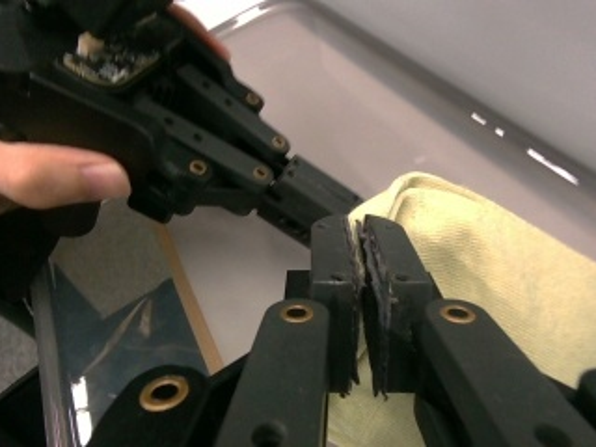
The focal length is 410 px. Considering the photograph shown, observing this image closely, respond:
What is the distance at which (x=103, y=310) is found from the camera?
191mm

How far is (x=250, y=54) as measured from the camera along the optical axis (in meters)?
0.292

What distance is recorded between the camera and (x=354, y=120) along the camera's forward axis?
0.732 feet

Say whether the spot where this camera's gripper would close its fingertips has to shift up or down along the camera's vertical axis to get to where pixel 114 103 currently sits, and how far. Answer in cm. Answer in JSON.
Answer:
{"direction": "up", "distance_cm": 4.1}

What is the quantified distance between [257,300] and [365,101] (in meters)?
0.130

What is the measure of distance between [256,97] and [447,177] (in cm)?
9.3

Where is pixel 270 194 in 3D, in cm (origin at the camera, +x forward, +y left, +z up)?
(14.8, 1.0, 1.1)

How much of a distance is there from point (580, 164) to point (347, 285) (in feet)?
0.487

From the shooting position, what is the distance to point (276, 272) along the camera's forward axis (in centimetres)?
17.9

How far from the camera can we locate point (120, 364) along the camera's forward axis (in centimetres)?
17.2

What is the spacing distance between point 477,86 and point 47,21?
17.7cm

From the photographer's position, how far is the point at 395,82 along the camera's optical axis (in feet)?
0.764

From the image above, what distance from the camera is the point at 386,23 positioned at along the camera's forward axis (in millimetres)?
234

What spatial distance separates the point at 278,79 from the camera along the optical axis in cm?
26.4

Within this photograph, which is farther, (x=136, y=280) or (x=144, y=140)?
(x=136, y=280)

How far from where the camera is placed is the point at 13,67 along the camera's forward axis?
0.108 m

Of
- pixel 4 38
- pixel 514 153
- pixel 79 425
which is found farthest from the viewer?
pixel 514 153

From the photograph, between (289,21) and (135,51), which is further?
(289,21)

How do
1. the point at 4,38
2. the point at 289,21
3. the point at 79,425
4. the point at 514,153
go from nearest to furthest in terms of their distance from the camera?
1. the point at 4,38
2. the point at 79,425
3. the point at 514,153
4. the point at 289,21

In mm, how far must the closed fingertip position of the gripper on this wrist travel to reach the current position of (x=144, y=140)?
68

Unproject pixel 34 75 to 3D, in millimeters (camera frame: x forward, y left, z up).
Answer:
(110, 69, 39)

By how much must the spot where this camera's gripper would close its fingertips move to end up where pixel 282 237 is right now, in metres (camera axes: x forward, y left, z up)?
(0.078, 0.022, 0.000)

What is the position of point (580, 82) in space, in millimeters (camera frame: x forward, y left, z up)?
(142, -104, 52)

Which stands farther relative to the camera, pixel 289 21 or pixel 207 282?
pixel 289 21

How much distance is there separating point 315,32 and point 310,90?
0.219ft

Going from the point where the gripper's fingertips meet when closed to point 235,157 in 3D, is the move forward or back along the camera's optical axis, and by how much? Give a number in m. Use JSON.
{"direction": "forward", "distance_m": 0.028}

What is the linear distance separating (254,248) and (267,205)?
48 millimetres
